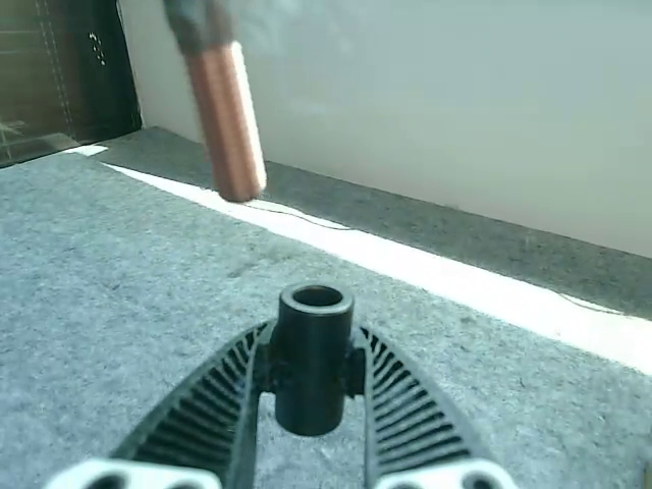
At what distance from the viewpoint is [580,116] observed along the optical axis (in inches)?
15.76

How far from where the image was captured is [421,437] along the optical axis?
8.5 cm

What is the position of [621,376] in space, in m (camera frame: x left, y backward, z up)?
(-0.181, -0.294, -0.084)

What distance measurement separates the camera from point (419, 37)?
44.7cm

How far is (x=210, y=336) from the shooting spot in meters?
0.322

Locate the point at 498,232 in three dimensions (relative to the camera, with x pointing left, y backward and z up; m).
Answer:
(-0.159, -0.455, 0.012)

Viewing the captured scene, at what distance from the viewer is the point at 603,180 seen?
0.412 meters

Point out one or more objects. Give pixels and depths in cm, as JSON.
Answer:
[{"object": "black sleeve", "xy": [314, 357], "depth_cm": 11.2}]

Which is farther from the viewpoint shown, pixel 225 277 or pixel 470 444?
pixel 225 277

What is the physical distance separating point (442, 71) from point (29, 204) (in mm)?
459

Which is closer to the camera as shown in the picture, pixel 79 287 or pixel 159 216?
pixel 79 287

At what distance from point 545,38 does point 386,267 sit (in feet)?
0.772

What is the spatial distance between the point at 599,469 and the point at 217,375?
0.229 meters

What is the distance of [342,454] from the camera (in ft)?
0.801

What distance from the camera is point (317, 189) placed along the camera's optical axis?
542 mm

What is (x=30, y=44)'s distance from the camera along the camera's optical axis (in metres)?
0.619

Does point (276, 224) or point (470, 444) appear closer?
point (470, 444)

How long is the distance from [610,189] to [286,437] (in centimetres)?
35.0
